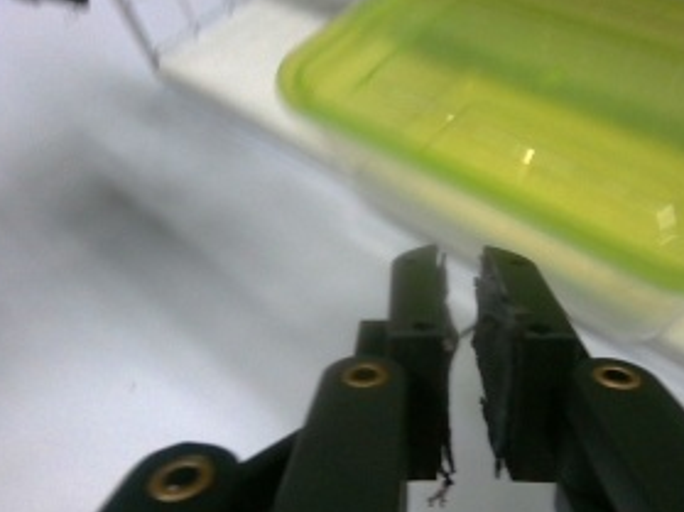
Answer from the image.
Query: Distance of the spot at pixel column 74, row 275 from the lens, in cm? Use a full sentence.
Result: The distance between the camera and the spot at pixel column 74, row 275 comes out to 22.6 cm.
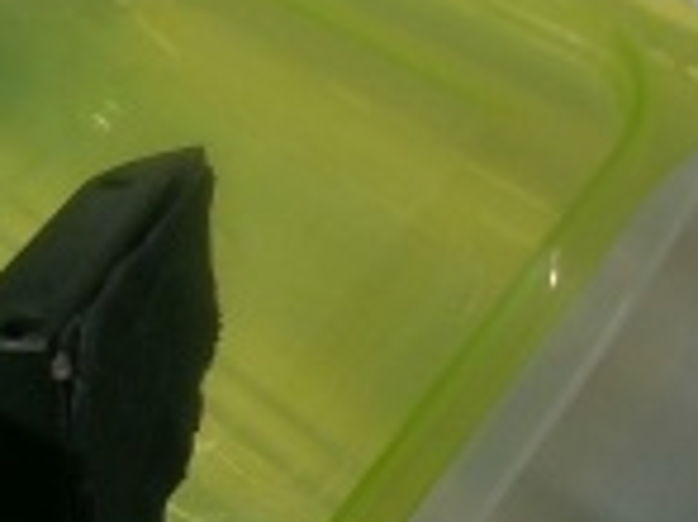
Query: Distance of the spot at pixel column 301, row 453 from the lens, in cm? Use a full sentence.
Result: The distance between the camera and the spot at pixel column 301, row 453 comes out to 17.4 cm.
